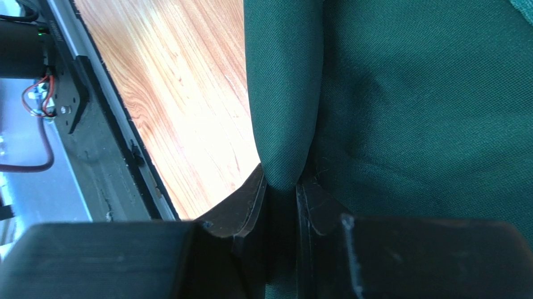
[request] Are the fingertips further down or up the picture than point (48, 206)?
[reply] up
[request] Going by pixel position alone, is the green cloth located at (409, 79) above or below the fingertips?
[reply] above
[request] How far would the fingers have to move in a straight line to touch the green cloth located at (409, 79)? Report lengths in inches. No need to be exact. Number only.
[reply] 3
